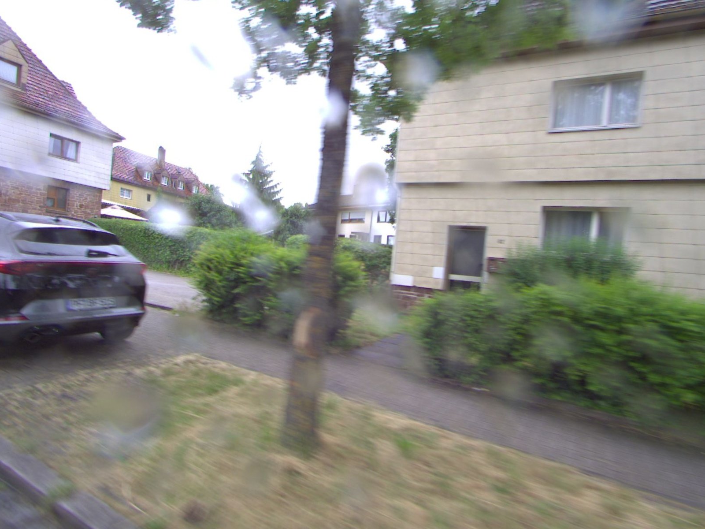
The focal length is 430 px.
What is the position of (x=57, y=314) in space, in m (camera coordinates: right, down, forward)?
(-3.00, 0.49, 4.32)

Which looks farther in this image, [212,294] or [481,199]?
[481,199]

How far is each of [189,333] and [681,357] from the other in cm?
614

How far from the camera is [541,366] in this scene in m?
5.07

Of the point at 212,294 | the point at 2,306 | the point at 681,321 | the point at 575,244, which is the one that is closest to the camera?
the point at 2,306

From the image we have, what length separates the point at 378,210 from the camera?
162ft

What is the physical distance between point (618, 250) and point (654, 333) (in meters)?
3.78

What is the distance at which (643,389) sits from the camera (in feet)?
15.1

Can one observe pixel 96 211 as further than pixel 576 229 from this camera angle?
Yes

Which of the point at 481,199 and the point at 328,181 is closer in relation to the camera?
the point at 328,181

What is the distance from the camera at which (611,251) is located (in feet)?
25.1

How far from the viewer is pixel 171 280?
16.2m

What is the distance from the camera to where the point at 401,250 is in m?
11.4

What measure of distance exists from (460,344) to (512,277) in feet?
11.2

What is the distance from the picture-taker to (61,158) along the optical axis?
74.3 ft

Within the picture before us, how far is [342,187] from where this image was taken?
2.85m

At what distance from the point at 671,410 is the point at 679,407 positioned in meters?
0.27

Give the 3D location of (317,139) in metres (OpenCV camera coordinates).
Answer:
(-0.23, -0.77, 2.80)

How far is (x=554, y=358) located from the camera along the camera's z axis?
17.7 feet

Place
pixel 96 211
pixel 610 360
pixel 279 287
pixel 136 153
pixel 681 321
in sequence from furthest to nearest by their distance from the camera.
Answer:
pixel 136 153, pixel 96 211, pixel 279 287, pixel 610 360, pixel 681 321

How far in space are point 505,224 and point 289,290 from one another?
5865 millimetres

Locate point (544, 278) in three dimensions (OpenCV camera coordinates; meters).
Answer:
(3.43, 0.24, 7.89)

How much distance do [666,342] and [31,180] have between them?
86.0ft
